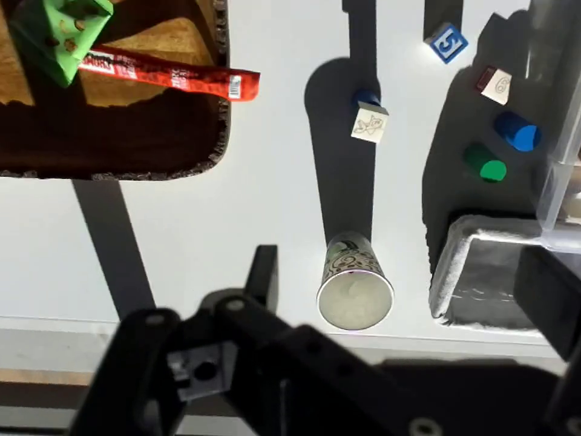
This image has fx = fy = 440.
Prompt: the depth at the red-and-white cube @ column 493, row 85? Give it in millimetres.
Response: around 465 mm

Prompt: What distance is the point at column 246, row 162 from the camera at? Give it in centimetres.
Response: around 55.1 cm

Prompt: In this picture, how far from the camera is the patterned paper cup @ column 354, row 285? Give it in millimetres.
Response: around 511 mm

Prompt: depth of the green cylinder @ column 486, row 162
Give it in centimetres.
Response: around 47.6 cm

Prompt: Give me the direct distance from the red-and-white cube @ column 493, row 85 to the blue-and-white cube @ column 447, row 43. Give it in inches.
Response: around 2.7 in

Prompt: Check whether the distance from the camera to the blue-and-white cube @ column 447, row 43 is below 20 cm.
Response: no

